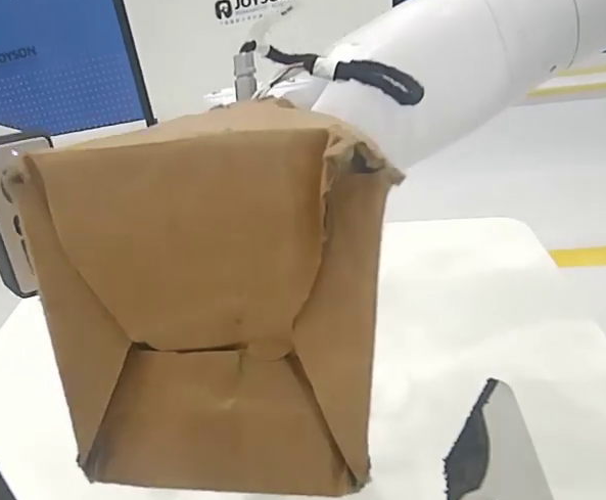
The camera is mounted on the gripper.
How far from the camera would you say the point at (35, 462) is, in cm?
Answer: 33.8 centimeters
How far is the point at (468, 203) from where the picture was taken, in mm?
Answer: 1971 millimeters
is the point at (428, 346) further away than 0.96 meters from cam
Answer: no
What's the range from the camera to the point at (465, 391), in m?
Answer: 0.395 meters
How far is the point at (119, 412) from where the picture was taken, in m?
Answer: 0.118 meters
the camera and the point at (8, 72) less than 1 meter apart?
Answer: no
